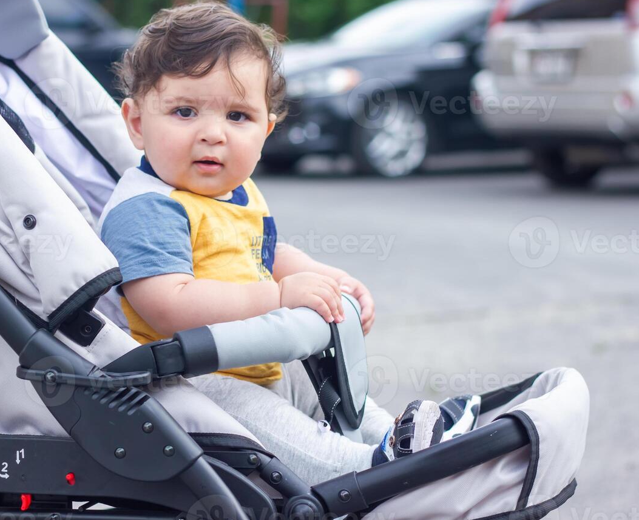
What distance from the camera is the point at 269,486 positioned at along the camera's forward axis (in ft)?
5.88

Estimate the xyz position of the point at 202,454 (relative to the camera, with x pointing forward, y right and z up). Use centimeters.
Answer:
(168, -18, -31)

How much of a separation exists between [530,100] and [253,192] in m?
6.49

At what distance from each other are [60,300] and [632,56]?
6.77 metres

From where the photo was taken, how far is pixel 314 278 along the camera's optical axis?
1920mm

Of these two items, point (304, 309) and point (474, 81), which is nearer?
point (304, 309)

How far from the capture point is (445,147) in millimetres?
10002

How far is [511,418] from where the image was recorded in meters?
1.74

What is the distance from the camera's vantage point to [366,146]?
31.5ft

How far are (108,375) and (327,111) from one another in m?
7.73

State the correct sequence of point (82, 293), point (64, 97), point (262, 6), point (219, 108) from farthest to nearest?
point (262, 6), point (64, 97), point (219, 108), point (82, 293)

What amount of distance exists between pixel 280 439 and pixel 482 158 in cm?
1066

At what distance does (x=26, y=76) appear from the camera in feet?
7.86

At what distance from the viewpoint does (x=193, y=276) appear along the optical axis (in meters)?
1.89

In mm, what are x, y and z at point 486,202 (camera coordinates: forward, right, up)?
(8515, 1332, 460)

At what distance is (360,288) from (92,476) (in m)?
0.79

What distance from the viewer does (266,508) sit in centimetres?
175

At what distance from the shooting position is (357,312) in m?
2.02

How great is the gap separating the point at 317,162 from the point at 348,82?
7.43ft

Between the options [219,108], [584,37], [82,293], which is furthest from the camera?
[584,37]

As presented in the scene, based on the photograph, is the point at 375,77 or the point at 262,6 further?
the point at 262,6

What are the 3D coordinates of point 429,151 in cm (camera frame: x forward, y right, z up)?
(994, 103, 101)

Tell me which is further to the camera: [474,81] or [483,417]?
[474,81]
